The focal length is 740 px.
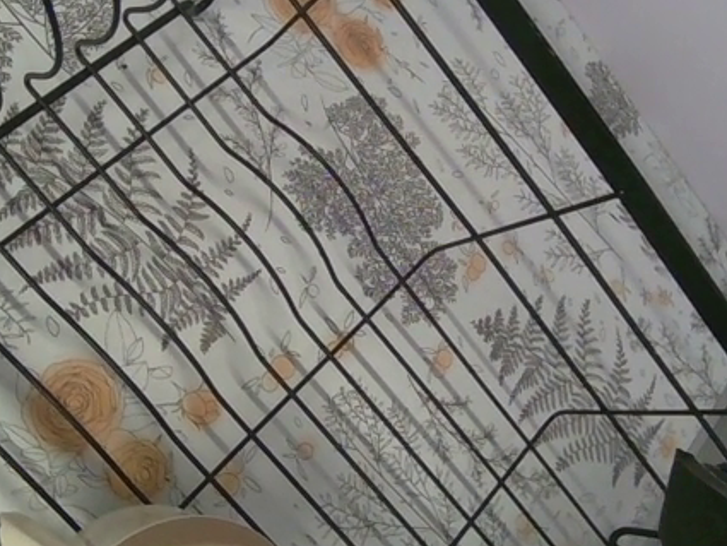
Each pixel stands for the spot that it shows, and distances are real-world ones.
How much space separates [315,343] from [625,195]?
0.549 feet

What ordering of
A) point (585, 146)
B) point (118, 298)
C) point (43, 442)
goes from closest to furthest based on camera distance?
point (585, 146) → point (43, 442) → point (118, 298)

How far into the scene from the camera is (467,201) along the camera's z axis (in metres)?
0.43

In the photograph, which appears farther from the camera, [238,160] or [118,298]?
[238,160]

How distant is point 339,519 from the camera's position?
372 mm

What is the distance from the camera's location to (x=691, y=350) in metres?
0.50

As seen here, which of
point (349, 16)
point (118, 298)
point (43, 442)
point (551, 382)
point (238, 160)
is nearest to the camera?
point (43, 442)

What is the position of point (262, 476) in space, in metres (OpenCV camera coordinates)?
(-0.049, 0.098, 0.356)

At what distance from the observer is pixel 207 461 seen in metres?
0.34

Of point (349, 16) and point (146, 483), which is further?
point (349, 16)

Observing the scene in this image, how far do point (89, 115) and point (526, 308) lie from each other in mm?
265

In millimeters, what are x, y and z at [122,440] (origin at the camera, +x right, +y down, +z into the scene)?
(-108, 75, 327)

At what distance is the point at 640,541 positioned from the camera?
45.0 cm

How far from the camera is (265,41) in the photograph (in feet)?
1.25

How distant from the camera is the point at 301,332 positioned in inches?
14.67

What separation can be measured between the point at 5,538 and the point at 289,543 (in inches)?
6.17

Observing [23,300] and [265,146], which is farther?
[265,146]

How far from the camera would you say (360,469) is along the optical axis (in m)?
0.38

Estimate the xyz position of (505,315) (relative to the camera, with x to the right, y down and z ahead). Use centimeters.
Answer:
(8.2, 2.5, 43.3)

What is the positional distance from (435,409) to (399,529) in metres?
0.07

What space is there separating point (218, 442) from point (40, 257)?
118 millimetres

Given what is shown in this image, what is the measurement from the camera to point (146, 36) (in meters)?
0.35

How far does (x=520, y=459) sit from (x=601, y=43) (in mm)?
276
